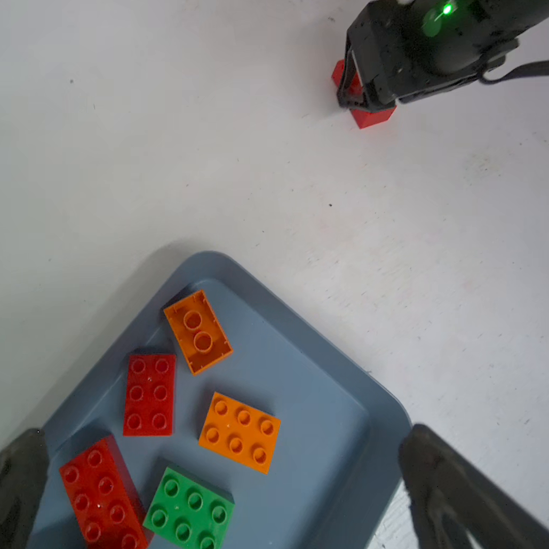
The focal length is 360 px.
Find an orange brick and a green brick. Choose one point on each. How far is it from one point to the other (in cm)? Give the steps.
Orange brick: pixel (241, 430), depth ≈ 23.7 cm
Green brick: pixel (188, 515), depth ≈ 21.8 cm
Gap across the image ≈ 5.1 cm
Depth gap = 23.7 - 21.8 = 1.9 cm
Total distance = √(gap across the image² + depth gap²) = √(5.1² + 1.9²) = 5.4 cm
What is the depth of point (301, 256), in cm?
30.1
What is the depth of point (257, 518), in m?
0.240
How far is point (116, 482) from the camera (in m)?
0.222
